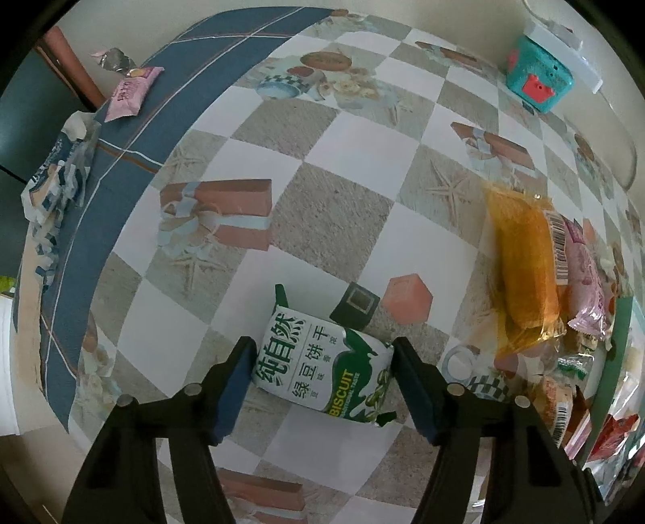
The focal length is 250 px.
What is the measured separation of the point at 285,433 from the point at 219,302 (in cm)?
8.8

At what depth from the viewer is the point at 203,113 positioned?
6.69 inches

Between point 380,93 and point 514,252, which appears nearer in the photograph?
point 514,252

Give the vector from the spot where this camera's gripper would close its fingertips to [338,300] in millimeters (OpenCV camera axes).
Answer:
(10, -22, 9)

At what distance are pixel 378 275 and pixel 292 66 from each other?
0.220m

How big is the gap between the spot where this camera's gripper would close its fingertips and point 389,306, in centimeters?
4.4

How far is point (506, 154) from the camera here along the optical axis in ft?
0.512

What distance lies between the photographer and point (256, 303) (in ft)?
0.459

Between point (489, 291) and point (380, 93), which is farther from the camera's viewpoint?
point (380, 93)

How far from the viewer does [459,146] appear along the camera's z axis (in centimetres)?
15.7

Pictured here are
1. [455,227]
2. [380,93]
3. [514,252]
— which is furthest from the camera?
[380,93]

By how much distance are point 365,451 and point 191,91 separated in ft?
1.140

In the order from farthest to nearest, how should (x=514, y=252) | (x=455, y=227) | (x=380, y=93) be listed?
(x=380, y=93)
(x=455, y=227)
(x=514, y=252)

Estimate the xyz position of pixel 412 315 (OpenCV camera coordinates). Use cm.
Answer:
(5.3, 2.2, 13.7)

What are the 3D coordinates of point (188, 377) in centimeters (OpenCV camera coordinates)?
(-8.5, 6.4, 13.2)

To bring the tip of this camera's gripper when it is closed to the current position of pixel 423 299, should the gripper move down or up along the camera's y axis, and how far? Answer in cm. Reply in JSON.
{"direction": "up", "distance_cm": 2.1}

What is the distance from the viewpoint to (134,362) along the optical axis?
13.3cm

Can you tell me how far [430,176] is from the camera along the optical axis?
0.152m

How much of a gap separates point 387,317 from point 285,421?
8.6 cm

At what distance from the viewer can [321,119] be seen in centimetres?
16.3

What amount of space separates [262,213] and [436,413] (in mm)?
140

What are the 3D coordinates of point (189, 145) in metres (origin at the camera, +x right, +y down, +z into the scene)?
(-0.109, -0.109, 0.163)

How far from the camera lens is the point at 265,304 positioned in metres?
0.140

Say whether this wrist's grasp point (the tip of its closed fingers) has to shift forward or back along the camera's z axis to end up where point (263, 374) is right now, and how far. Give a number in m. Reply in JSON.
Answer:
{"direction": "back", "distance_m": 0.030}

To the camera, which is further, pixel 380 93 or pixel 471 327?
pixel 380 93

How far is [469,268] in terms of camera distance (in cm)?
14.0

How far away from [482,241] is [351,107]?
144 mm
